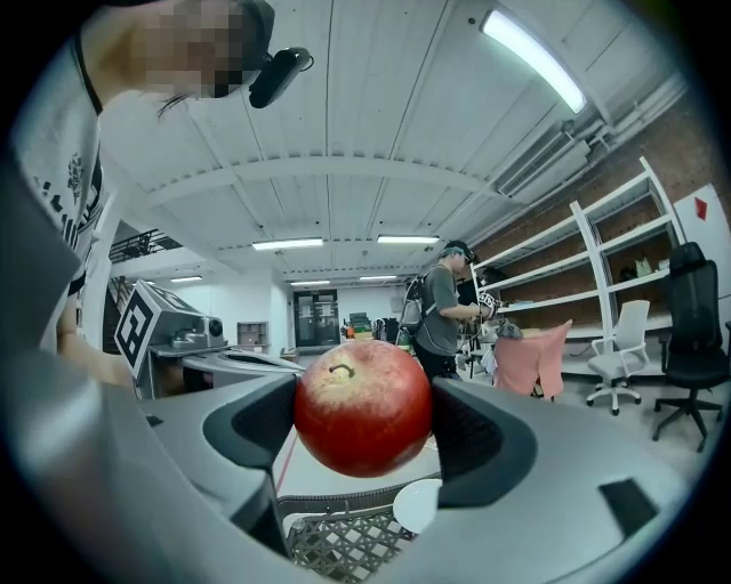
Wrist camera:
- From the camera's viewpoint, is the spot at (399, 159) closer in than the spot at (396, 178)?
- yes
- Is the separation between the spot at (513, 251) and the camera under 0.9 m?
- no
- What is the depth value of the spot at (424, 216), in meters?
- 2.83 m
- The spot at (347, 256) is how far from the spot at (399, 159), in meters?
- 2.74 m
